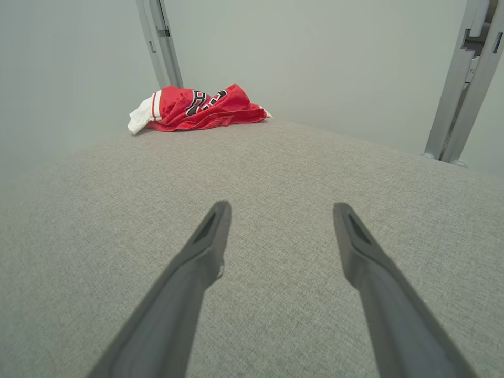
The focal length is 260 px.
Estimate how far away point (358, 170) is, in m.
0.327
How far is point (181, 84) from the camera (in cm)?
110.4
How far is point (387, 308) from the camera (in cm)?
6.5
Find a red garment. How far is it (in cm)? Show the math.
Location: (190, 112)
Endpoints: (152, 109), (259, 106)
Size in pixels = √((259 − 152)² + (109 − 106)²) = 107 px
True size ≈ 20.6 cm
Depth = focal length × true size / size in pixels = 260 × 20.6 / 107 = 50.1 cm
